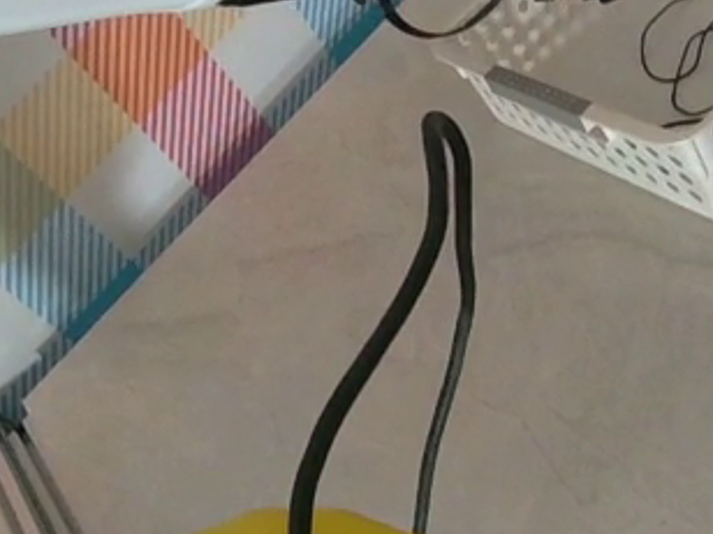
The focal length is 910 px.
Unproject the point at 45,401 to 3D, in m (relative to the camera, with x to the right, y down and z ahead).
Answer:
(-0.248, 0.107, 0.714)

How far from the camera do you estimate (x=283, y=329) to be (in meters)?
0.62

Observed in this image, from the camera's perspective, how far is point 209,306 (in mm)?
678

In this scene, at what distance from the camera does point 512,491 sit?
46.6cm

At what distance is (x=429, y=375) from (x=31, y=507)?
31.6 centimetres

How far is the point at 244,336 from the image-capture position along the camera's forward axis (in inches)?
25.10

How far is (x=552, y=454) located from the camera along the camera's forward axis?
1.533 feet

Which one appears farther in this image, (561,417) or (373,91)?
(373,91)

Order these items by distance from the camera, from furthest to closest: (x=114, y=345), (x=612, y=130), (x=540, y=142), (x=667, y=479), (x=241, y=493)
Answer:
(x=114, y=345), (x=540, y=142), (x=241, y=493), (x=612, y=130), (x=667, y=479)

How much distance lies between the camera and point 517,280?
0.54 m

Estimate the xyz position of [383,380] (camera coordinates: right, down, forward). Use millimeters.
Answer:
(15, 67, 551)

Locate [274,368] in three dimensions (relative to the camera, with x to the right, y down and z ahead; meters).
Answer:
(-0.055, 0.067, 0.604)

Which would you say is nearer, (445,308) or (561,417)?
(561,417)

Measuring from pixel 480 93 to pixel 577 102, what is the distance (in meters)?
0.19

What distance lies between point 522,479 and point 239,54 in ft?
1.52

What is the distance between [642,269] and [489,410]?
0.11 m

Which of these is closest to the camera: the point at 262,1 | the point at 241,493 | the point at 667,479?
the point at 262,1

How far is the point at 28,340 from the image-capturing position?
76.7cm

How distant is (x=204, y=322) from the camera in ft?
2.19

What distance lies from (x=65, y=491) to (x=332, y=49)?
1.472 feet

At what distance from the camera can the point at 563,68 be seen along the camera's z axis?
624 mm

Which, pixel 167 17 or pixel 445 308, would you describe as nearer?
pixel 445 308

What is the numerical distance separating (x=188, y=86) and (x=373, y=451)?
38.4cm
